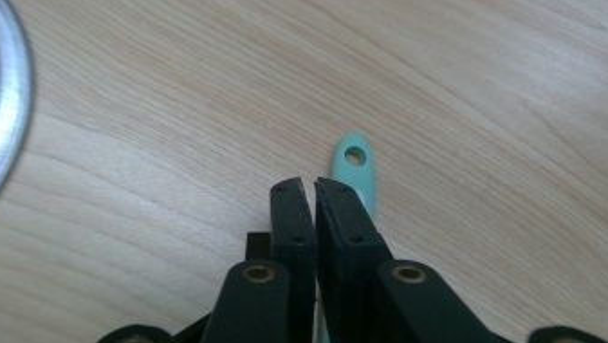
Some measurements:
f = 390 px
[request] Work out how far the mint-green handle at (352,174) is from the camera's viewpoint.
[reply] 0.135 metres
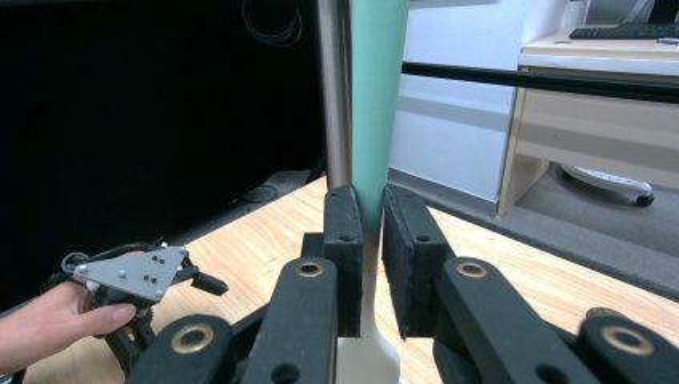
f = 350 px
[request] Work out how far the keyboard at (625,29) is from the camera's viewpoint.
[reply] 1.265 metres
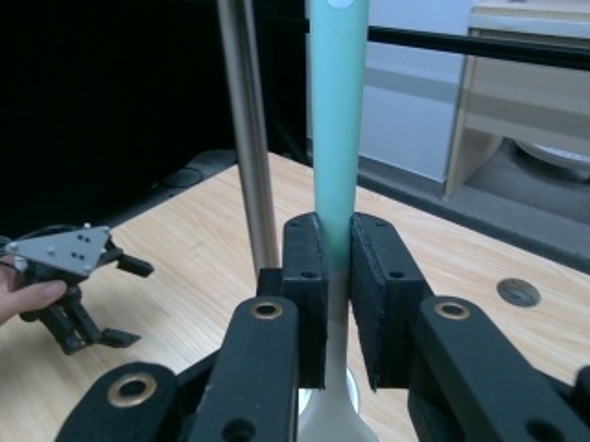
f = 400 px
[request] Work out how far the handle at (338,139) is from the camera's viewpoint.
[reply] 0.086 metres
